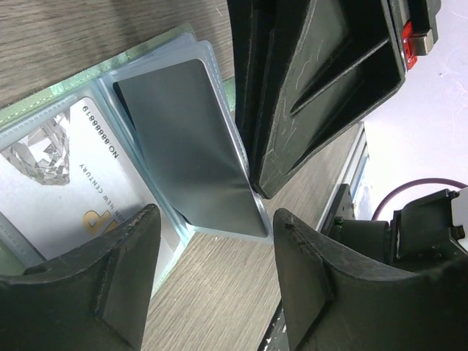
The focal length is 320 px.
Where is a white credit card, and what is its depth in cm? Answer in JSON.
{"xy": [61, 182], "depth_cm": 11.7}
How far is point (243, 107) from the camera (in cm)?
13.6
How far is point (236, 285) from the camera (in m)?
0.227
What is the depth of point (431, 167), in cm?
59.8
